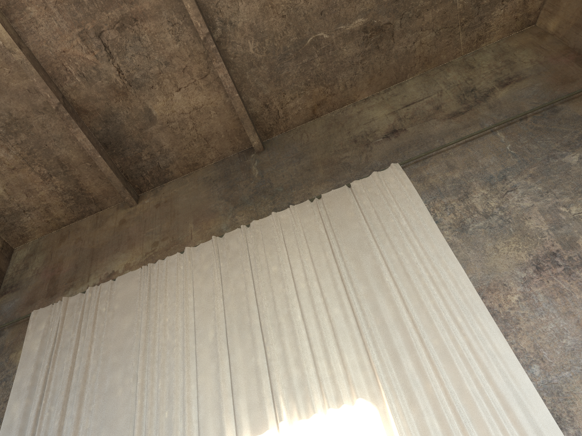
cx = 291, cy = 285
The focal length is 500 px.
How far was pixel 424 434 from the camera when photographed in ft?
18.7

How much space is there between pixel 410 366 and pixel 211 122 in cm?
721

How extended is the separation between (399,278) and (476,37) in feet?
21.3

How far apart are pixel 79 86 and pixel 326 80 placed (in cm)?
502

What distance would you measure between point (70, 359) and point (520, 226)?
7.59 metres

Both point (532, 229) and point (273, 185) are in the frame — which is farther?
point (273, 185)

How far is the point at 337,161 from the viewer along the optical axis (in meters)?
9.89

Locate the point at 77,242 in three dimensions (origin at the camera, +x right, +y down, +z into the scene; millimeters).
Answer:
(-4877, -992, 11415)

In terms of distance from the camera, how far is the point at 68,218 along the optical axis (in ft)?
39.1

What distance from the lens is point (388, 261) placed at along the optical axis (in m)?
7.47

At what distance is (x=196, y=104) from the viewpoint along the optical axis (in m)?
10.5

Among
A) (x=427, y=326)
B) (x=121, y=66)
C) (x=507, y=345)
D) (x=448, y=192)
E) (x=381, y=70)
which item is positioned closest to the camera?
(x=507, y=345)

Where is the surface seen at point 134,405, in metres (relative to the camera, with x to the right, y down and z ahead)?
(-2.35, 1.81, 7.50)

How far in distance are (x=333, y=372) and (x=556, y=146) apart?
524cm

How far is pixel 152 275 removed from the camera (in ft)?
30.6

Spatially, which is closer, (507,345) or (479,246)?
(507,345)

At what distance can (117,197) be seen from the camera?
38.6 ft

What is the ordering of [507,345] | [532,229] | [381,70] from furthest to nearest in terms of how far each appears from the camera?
1. [381,70]
2. [532,229]
3. [507,345]

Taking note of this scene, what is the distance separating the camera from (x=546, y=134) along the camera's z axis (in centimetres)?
833

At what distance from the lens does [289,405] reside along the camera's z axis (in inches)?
259

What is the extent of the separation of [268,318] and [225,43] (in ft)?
18.8

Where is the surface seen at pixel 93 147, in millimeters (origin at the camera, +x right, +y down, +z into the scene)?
(-4115, -2881, 10406)

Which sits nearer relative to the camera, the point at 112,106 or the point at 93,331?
the point at 93,331
